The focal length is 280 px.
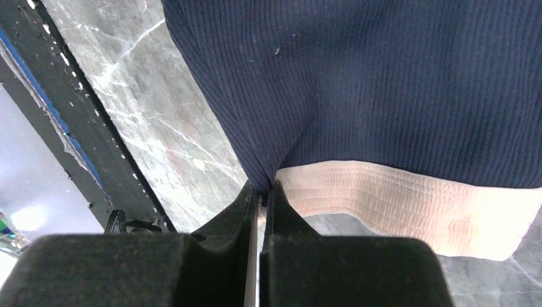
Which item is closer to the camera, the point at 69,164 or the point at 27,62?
the point at 27,62

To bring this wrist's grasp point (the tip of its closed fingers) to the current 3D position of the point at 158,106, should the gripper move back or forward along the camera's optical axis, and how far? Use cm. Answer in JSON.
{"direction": "forward", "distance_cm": 3.8}

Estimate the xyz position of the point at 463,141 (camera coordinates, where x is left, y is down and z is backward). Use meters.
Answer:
(-0.072, -0.004, -0.106)

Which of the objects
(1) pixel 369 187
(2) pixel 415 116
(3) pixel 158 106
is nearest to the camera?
(2) pixel 415 116

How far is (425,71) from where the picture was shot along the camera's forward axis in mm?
104

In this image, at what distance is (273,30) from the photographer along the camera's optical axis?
109 mm

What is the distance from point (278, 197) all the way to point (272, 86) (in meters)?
0.047

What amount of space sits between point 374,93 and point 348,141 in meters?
0.025

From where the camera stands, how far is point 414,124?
0.368 ft

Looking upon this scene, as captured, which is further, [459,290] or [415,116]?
[459,290]

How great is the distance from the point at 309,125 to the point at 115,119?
0.166m

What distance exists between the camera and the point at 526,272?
0.442ft

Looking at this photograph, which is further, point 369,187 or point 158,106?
point 158,106

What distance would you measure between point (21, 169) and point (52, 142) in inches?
5.55

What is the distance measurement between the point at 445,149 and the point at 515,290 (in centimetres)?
9.7

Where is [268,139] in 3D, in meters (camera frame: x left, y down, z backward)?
(0.003, -0.006, -0.124)

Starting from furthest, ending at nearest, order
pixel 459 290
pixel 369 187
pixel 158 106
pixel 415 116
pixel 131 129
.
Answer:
pixel 131 129 → pixel 158 106 → pixel 459 290 → pixel 369 187 → pixel 415 116

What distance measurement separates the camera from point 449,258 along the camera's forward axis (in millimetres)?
150

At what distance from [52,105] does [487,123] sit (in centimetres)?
31.2

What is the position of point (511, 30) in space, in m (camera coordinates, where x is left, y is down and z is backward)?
(-0.075, -0.039, -0.088)

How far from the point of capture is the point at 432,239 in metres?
0.126

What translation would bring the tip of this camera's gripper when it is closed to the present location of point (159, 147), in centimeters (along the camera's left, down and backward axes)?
(8.3, -2.2, -6.1)

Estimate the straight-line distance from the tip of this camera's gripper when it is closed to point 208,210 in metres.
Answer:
0.095

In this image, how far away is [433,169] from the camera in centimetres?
11.5

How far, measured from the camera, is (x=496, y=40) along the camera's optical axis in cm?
9.0

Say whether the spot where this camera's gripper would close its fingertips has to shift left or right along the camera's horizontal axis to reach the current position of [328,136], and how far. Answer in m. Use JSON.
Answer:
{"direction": "right", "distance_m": 0.031}

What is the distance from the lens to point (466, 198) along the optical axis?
0.375ft
